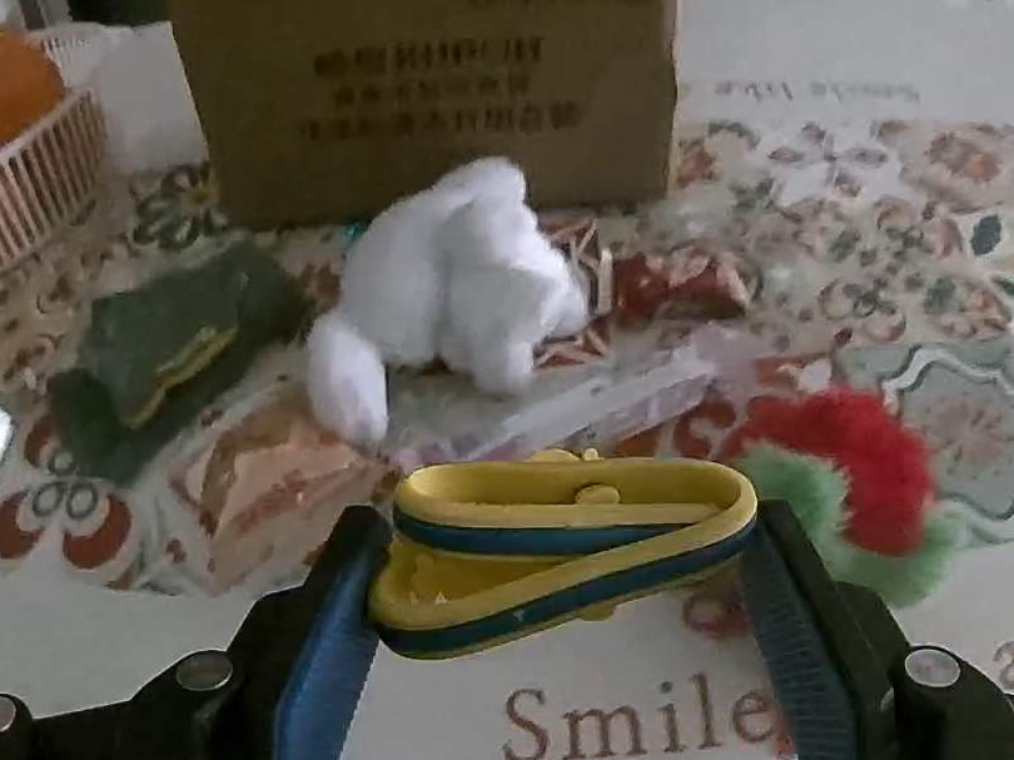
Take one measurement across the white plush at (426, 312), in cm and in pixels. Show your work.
True size ~ 10.4 cm
Edges: (305, 378), (553, 244)
Size in the image = sqrt((553 - 305)**2 + (378 - 244)**2) = 282 px
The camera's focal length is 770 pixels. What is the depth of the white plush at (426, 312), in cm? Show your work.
Distance = focal length * true size / size in the image = 770 * 10.4 / 282 = 28.4 cm
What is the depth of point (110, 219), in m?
0.409
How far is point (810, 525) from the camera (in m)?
0.184
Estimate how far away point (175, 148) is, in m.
0.462
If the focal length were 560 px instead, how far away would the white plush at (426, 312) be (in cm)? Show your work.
Distance = focal length * true size / size in the image = 560 * 10.4 / 282 = 20.7 cm
